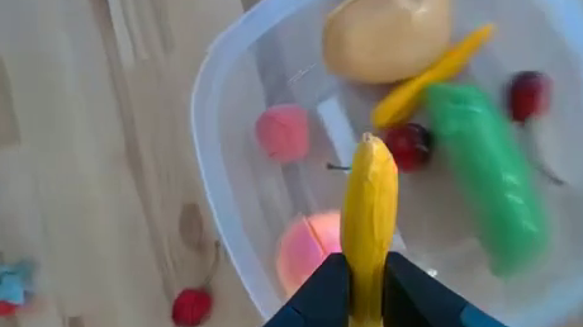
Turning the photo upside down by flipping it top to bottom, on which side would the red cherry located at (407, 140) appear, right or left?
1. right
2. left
1. right
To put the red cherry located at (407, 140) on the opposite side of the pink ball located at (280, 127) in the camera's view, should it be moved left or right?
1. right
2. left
2. left
